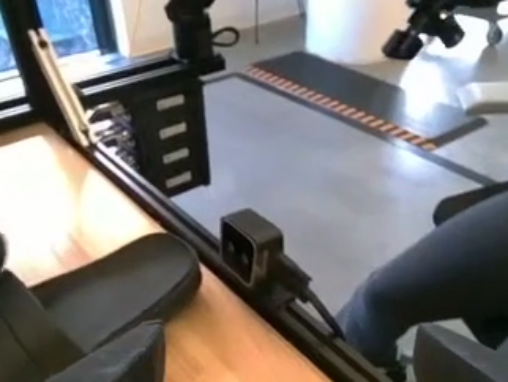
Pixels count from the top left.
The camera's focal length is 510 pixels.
### What's the camera depth reading for the black rubber slide sandal at pixel x=19, y=332, in cm? Format: JSON
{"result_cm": 29.9}

### Left or right: which way must the jaws travel to line up with the black rubber slide sandal at pixel x=19, y=332? Format: JSON
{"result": "left"}

